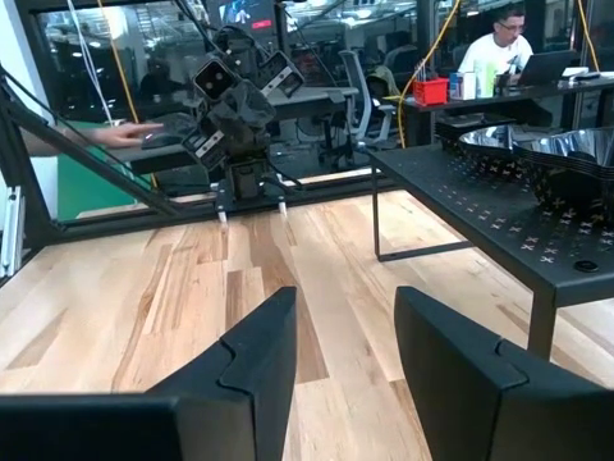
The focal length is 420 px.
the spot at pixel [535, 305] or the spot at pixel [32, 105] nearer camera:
the spot at pixel [535, 305]
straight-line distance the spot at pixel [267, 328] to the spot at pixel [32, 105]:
74.3 centimeters
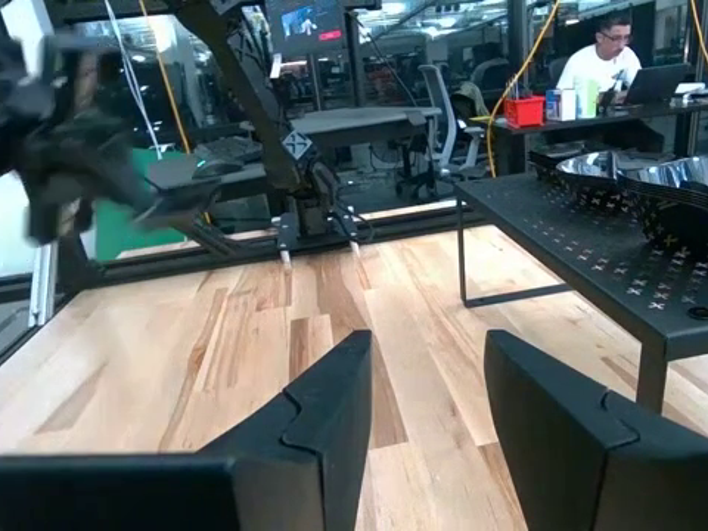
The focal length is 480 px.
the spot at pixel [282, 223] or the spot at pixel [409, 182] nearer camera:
the spot at pixel [282, 223]
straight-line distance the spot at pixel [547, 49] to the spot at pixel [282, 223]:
252.5 centimeters
